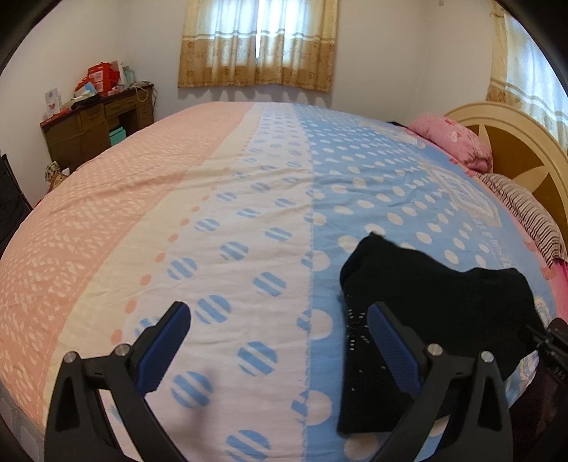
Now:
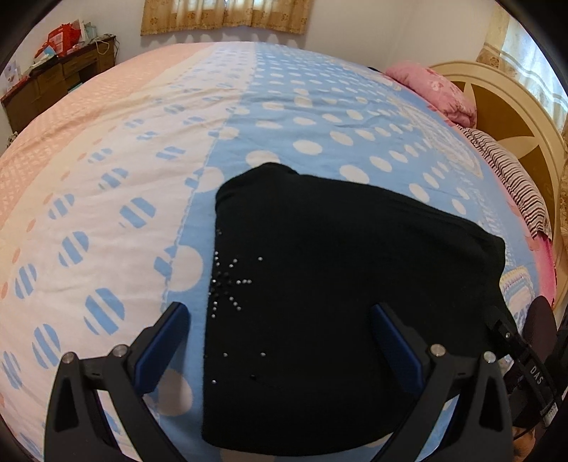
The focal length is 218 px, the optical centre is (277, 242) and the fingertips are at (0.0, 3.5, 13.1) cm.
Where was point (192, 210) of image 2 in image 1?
[315, 284]
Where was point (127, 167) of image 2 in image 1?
[243, 242]
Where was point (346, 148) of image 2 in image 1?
[400, 228]
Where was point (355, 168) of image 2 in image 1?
[408, 246]
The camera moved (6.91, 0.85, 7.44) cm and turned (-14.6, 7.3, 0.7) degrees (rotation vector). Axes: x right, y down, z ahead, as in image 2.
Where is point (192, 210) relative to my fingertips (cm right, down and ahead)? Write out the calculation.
Match in image 1: (315, 284)
Lens distortion: small
Without the rotation = (315, 284) rotated by (14.6, -7.3, -0.7) degrees = (286, 227)
Disparity in x = 286 - 192 = 94 px
Pixels from centre = 286 - 277 = 9 px
Depth = (focal length * move right - pixels from centre * move ahead) / disparity = (218 * 6.91 - 9 * 7.44) / 94 = (1506.38 - 66.96) / 94 = 1439.42 / 94 = 15.3 cm
Right of the camera ~ -6.3 cm
Down from the camera ~ -2.4 cm
From the fingertips = (right, down, depth) - fingertips = (-6.3, -2.4, 15.3) - (0.0, 3.5, 13.1) = (-6.3, -5.9, 2.2) cm
Between the fingers? no
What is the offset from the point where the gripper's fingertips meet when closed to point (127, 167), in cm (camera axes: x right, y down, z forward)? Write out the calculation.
Match in image 1: (243, 242)
Lens distortion: too large to triangulate
Depth by eye ~ 15.8 cm
Right of the camera ~ -13.9 cm
Down from the camera ~ -7.0 cm
From the fingertips = (right, down, depth) - fingertips = (-13.9, -7.0, 15.8) - (0.0, 3.5, 13.1) = (-13.9, -10.5, 2.7) cm
Between the fingers? no
